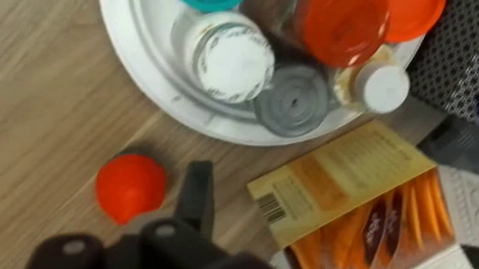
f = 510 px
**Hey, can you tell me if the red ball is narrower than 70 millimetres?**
yes

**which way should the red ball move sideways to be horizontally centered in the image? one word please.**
right

